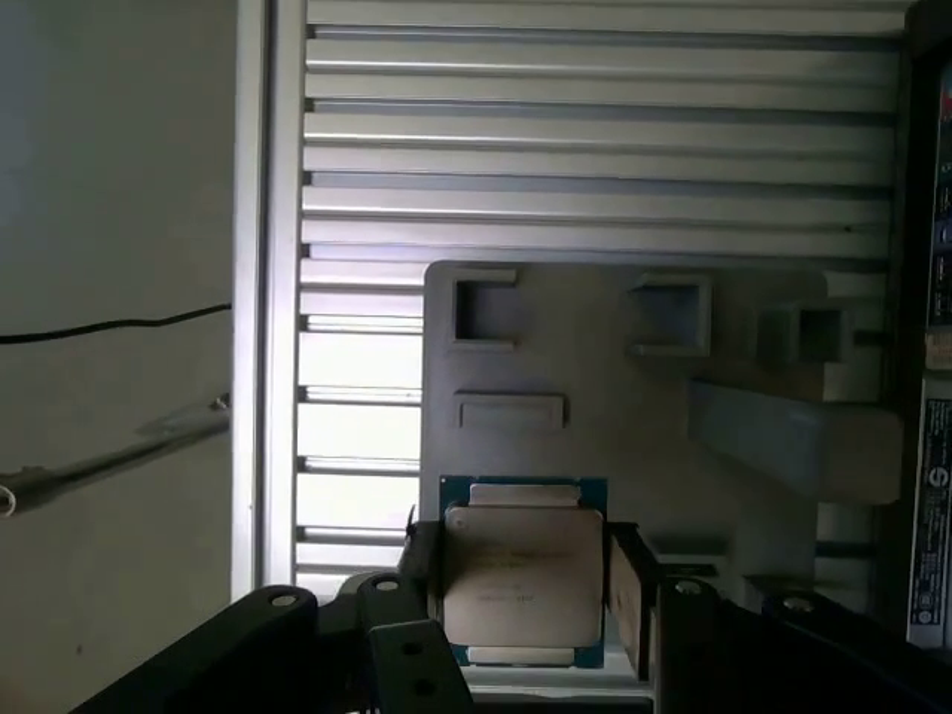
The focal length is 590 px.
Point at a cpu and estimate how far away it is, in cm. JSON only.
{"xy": [521, 571], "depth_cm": 15.6}
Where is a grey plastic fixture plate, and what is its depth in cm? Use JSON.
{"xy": [595, 403], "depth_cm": 31.7}
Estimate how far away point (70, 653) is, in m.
1.20
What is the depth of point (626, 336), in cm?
31.5
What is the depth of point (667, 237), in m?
0.32
